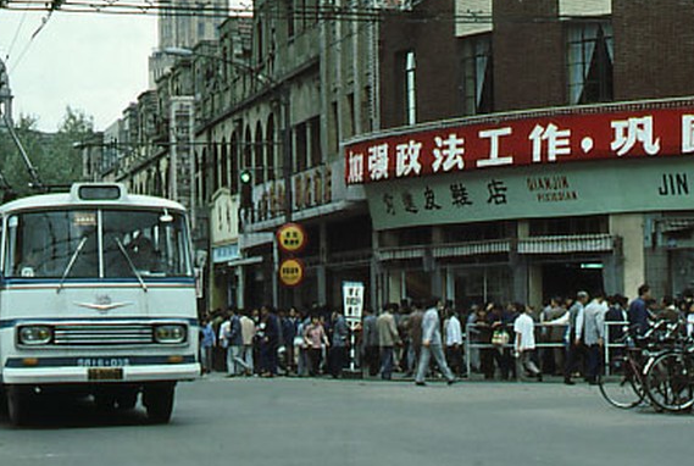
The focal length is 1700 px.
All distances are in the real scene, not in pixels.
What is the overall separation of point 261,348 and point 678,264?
1009 centimetres

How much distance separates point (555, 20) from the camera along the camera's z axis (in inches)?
1555

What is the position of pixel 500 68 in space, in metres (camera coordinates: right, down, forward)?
(3.63, -3.88, 40.49)

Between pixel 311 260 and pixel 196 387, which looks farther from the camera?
pixel 311 260

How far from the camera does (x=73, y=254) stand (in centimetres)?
2054

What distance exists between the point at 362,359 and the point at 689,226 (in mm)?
7768

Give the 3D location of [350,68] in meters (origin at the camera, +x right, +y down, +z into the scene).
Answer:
(0.10, -4.67, 48.46)

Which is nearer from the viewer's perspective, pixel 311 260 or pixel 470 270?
pixel 470 270

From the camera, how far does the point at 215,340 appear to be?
4782 centimetres

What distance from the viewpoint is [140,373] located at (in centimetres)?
2035

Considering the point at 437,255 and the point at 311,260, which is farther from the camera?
the point at 311,260

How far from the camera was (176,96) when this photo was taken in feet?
259

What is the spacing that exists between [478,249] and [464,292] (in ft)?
5.27

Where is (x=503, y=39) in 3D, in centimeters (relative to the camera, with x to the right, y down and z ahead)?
(368, -456, 4035)

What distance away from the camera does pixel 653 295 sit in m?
38.1

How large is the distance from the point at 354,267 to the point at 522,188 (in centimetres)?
1108

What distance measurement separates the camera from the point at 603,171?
38476mm

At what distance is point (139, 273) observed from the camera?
2066 cm

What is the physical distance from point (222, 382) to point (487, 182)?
326 inches

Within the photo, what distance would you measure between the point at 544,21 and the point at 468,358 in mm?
8175

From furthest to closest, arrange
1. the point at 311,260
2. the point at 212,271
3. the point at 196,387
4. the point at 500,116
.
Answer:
the point at 212,271 → the point at 311,260 → the point at 500,116 → the point at 196,387

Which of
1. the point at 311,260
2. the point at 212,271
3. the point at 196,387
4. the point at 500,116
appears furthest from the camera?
the point at 212,271

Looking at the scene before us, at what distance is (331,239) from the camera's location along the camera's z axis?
5293cm
